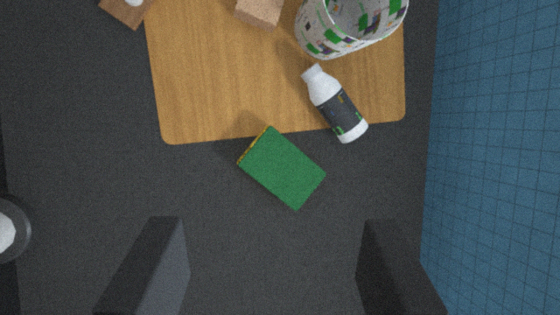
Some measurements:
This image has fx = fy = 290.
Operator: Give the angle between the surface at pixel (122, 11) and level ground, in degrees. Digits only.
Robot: 0
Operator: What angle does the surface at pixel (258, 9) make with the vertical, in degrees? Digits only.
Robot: 90
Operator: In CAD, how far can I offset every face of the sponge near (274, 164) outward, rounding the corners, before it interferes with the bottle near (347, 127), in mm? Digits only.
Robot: 52
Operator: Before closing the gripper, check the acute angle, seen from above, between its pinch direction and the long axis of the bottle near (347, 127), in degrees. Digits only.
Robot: 50
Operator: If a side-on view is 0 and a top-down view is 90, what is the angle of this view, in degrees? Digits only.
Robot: 76
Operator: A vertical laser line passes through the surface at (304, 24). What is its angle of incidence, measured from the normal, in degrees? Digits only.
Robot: 87
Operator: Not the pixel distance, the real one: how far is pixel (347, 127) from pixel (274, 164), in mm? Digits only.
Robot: 120
